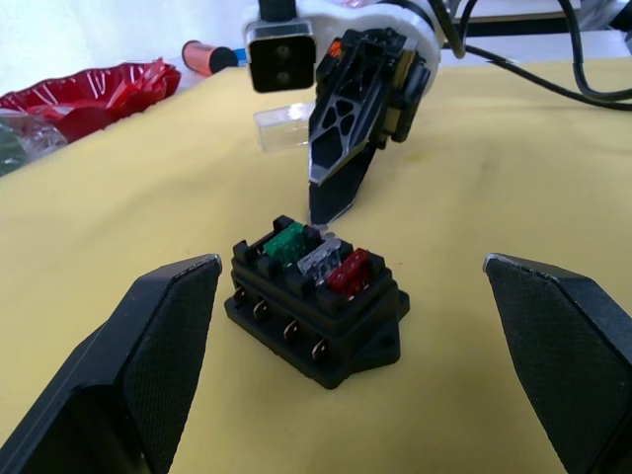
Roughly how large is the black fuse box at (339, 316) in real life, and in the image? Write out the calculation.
Actual size ≈ 7.3 cm
Endpoints: (232, 270), (399, 342)
Apparent size = √((399 − 232)² + (342 − 270)²) = 182 px
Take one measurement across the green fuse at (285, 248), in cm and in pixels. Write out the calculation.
Actual size ≈ 1.4 cm
Endpoints: (274, 257), (302, 236)
Apparent size = √((302 − 274)² + (257 − 236)²) = 35 px
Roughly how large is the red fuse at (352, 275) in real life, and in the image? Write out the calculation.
Actual size ≈ 1.6 cm
Endpoints: (336, 292), (367, 260)
Apparent size = √((367 − 336)² + (292 − 260)²) = 45 px
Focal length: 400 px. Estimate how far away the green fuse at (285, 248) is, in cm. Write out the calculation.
Depth = focal length × actual size ÷ apparent size = 400 × 1.4 ÷ 35 = 16.0 cm
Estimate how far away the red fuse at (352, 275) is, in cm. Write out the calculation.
Depth = focal length × actual size ÷ apparent size = 400 × 1.6 ÷ 45 = 14.2 cm
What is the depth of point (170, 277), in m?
0.08
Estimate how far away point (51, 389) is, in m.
0.06
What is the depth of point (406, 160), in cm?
27.1
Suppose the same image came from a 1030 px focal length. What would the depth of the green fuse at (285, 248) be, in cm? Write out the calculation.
Depth = focal length × actual size ÷ apparent size = 1030 × 1.4 ÷ 35 = 41.2 cm
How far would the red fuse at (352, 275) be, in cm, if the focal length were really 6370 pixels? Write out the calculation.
Depth = focal length × actual size ÷ apparent size = 6370 × 1.6 ÷ 45 = 226.5 cm
